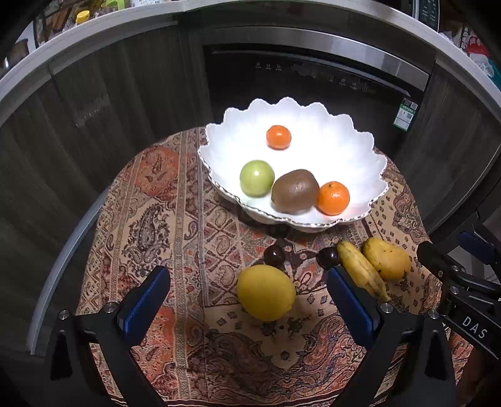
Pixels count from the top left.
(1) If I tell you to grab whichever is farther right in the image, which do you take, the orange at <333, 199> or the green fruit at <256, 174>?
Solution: The orange
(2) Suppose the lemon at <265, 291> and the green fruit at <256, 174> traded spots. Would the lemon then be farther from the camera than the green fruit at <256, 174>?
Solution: Yes
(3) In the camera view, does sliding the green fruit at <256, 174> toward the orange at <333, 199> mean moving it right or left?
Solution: Right
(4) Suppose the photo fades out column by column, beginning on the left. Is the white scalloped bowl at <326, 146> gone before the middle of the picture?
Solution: No
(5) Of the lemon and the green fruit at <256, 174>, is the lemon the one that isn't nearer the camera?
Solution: No
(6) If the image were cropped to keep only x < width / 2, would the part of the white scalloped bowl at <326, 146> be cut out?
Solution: Yes
